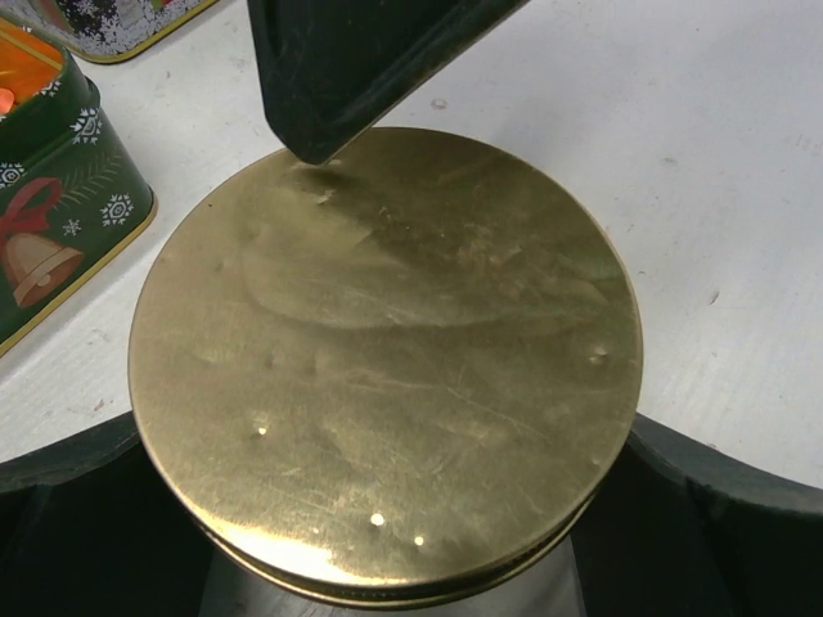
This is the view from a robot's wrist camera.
In this image, is the gold lid narrower than 200 mm?
Yes.
How far into the scene is the gold lid, counting from the camera?
86 mm.
